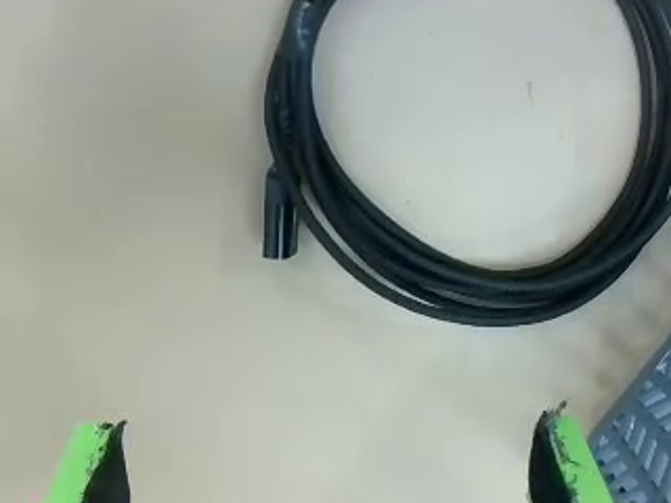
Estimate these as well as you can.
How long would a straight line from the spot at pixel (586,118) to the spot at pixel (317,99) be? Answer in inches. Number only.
4.1
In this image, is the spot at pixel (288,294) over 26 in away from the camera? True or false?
false
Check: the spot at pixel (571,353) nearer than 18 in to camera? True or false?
true
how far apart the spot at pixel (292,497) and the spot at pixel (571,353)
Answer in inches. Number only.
5.2
